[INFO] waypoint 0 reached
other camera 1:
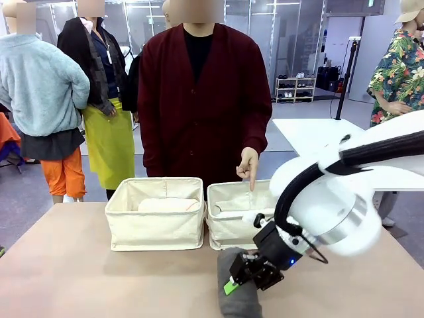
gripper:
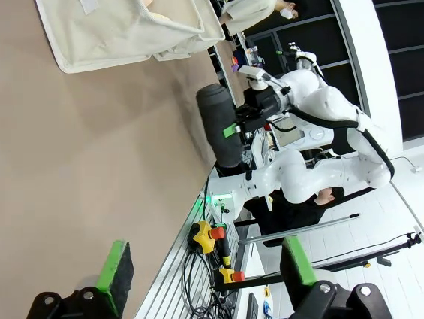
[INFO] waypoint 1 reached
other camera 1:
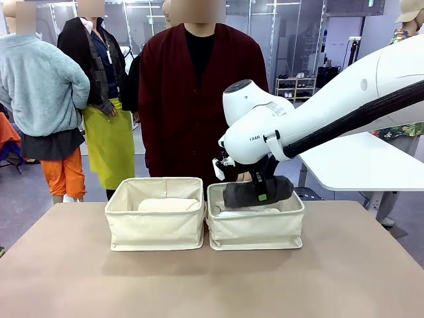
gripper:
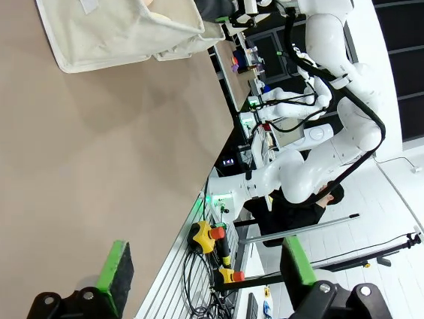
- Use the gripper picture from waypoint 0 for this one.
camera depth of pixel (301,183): 0.916 meters
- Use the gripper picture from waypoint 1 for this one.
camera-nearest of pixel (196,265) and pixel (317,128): pixel (196,265)
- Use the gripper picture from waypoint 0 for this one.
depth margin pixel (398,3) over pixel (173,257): 2.437 meters
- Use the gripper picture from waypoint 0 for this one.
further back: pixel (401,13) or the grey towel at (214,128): pixel (401,13)
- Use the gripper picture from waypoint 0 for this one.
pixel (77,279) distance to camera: 0.244 meters
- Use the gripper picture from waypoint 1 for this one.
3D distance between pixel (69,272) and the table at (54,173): 0.105 meters
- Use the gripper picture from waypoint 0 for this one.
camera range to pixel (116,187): 0.353 meters
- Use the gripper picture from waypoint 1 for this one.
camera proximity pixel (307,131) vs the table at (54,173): the table at (54,173)
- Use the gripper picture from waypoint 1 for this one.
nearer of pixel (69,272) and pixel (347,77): pixel (69,272)
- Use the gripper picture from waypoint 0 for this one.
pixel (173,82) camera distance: 0.642 meters
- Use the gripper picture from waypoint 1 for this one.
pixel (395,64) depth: 3.528 meters
